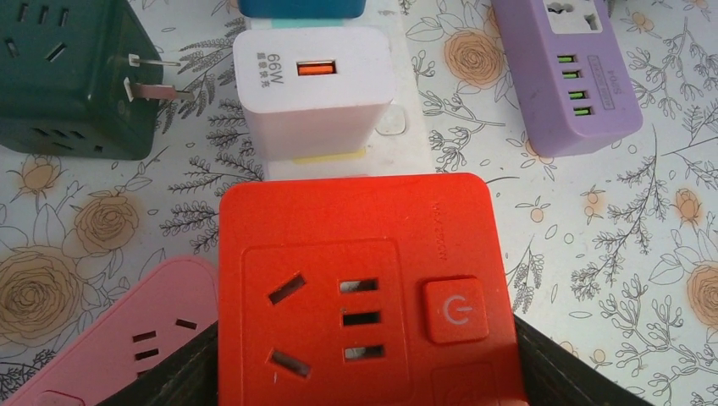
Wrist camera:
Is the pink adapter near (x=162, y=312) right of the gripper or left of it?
Left.
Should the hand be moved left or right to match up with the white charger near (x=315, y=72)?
Left.
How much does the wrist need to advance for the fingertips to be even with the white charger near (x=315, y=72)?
5.2 centimeters.
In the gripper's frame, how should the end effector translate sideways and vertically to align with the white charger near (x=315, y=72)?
Left: 1.7 centimeters, up: 6.0 centimeters.
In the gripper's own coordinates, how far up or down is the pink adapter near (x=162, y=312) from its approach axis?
Down: 2.4 centimeters.
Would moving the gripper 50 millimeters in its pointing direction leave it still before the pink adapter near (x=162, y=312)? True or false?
False.
